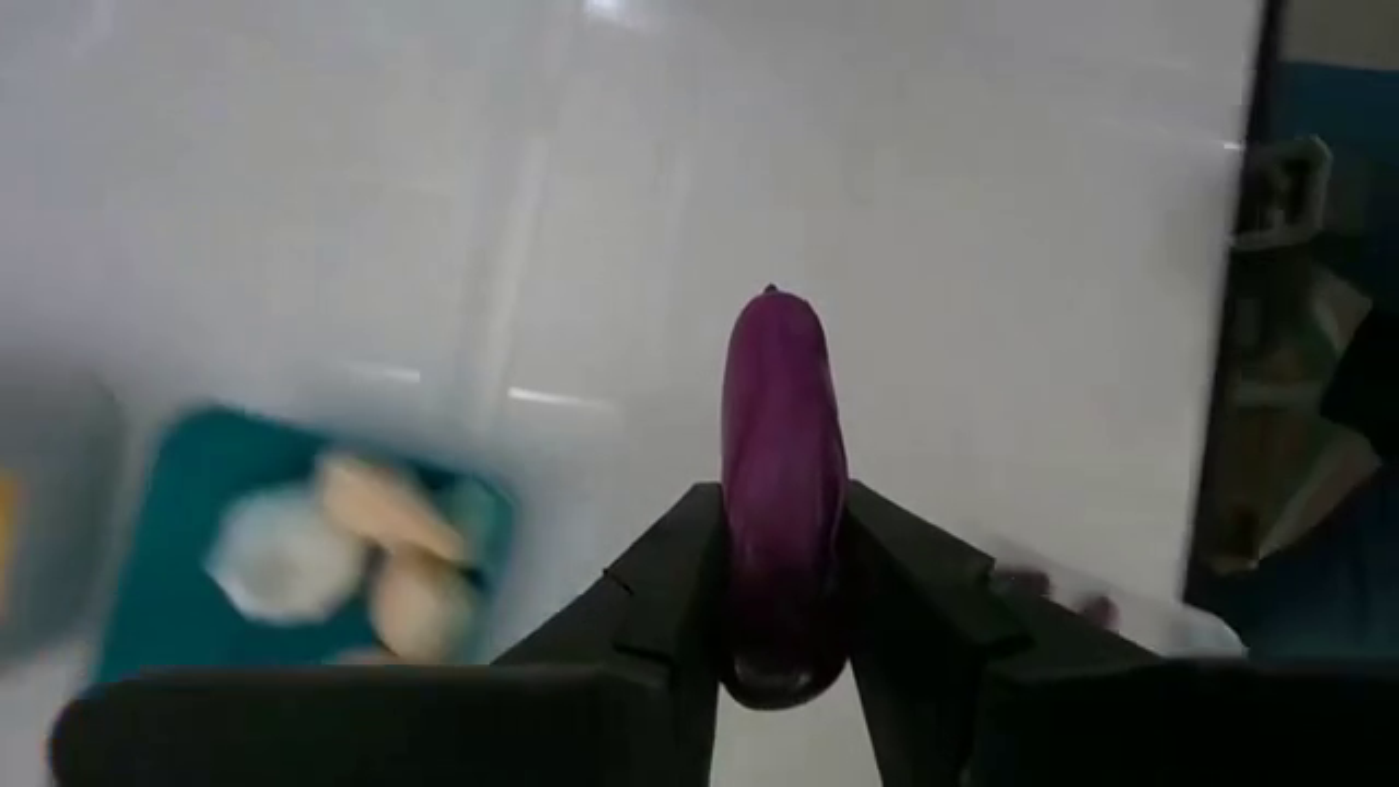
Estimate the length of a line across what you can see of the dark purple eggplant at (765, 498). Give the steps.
Real size ≈ 1.6 cm
Edge pixels: (722, 498), (844, 498)
Size in pixels = 844 − 722 = 122 px
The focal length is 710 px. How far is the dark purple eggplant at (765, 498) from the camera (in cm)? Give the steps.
Depth = focal length × real size ÷ size in pixels = 710 × 1.6 ÷ 122 = 9.3 cm
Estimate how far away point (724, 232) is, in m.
0.333
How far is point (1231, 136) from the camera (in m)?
0.358
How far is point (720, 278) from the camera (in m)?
0.333
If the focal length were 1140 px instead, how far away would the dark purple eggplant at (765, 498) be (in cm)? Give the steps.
Depth = focal length × real size ÷ size in pixels = 1140 × 1.6 ÷ 122 = 15.0 cm
